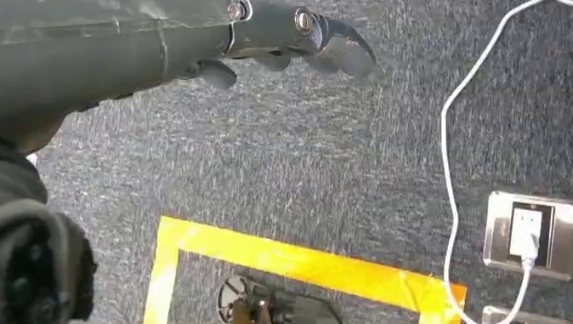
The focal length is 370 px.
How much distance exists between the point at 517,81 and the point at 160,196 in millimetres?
687

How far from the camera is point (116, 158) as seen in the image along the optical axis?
2.704ft

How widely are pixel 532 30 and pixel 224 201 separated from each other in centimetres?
59.5

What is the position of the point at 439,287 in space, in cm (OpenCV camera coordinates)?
(23.9, 19.6, 55.9)

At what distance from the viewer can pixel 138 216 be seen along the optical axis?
0.79 metres

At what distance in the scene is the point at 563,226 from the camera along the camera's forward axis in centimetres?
51.0

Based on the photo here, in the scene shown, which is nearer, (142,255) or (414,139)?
(414,139)

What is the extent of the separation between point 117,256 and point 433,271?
651 millimetres

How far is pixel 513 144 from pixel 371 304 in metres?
0.34

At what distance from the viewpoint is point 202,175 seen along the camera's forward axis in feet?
2.42

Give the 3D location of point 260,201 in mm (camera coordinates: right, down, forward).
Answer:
(-49, 74, 686)

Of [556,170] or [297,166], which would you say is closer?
[556,170]

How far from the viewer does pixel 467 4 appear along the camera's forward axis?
1.947 feet

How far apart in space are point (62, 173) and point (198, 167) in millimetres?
396

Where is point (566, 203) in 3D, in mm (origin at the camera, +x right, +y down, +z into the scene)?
(401, 60, 513)

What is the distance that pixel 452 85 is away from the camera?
587 mm

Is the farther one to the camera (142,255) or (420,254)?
(142,255)

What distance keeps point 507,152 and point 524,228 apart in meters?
0.11

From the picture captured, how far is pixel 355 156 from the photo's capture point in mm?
630

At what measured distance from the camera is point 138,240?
78.4cm

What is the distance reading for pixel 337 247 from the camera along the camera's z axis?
0.62 meters
